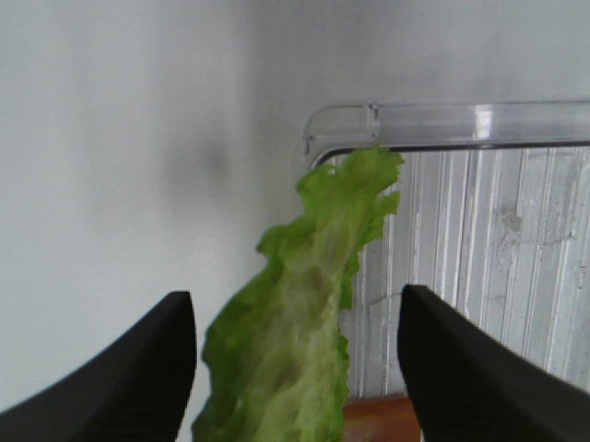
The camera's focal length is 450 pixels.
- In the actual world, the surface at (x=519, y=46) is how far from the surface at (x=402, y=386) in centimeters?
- approximately 15.3 centimetres
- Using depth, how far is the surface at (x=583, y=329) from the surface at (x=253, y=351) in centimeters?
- approximately 17.6 centimetres
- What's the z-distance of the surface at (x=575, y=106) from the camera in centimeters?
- approximately 18.4 centimetres
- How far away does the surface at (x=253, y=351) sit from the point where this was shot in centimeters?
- approximately 10.2 centimetres
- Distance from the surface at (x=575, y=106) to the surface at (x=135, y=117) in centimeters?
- approximately 17.2 centimetres
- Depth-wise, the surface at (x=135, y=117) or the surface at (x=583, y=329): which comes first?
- the surface at (x=135, y=117)
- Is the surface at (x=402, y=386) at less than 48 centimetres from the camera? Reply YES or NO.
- YES
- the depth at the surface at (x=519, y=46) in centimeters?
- approximately 17.7 centimetres
